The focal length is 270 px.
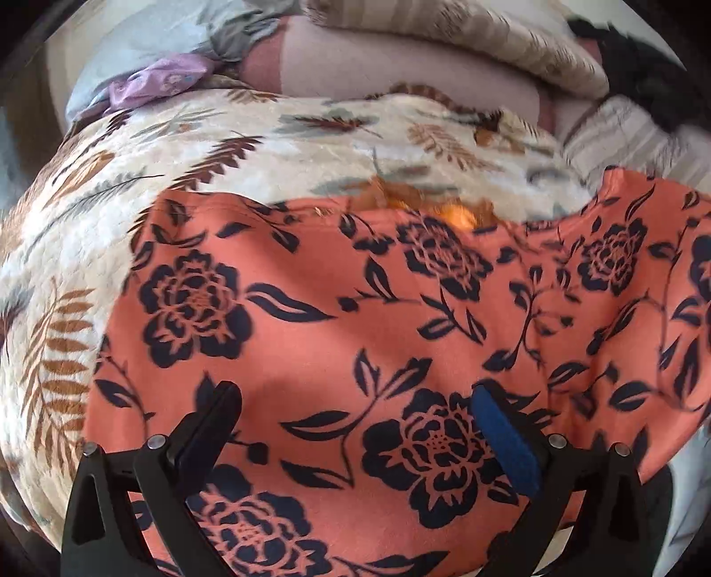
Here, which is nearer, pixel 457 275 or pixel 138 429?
pixel 138 429

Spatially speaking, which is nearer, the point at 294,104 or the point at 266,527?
the point at 266,527

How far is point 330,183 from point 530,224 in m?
0.236

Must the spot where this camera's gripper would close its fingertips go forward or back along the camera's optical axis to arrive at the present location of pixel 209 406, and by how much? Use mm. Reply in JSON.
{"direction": "back", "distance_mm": 46}

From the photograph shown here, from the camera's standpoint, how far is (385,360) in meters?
0.131

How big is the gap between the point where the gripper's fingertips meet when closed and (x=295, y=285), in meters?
0.057

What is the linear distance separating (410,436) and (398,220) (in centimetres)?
15.2

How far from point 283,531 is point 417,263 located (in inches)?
6.69

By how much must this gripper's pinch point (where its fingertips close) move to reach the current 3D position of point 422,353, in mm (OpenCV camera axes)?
(36, -9, 7)

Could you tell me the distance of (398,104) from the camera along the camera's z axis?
0.424m

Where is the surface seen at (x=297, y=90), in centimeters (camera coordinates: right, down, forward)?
(-11.5, -43.4, 41.6)

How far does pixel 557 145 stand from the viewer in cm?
46.8

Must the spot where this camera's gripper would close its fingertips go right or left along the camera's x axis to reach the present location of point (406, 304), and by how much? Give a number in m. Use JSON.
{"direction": "right", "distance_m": 0.030}

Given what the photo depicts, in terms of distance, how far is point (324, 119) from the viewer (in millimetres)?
342

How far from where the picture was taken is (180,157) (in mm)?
252

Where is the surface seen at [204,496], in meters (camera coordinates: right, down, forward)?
(-0.066, 0.084, 0.084)

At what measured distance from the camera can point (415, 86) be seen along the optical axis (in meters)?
0.408

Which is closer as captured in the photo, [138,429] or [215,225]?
[138,429]

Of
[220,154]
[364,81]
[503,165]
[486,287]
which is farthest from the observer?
[364,81]

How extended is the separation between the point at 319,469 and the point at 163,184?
1.004 feet

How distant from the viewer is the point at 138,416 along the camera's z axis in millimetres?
94

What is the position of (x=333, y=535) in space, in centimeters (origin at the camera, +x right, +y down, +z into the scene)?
(-0.9, 9.5, 8.2)

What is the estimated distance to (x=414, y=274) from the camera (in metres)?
0.171

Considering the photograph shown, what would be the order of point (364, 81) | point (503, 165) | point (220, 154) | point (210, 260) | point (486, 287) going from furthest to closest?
point (364, 81), point (503, 165), point (220, 154), point (486, 287), point (210, 260)

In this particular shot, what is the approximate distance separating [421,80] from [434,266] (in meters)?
0.500

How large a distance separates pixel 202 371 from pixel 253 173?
21.6cm

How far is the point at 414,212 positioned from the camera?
211 mm
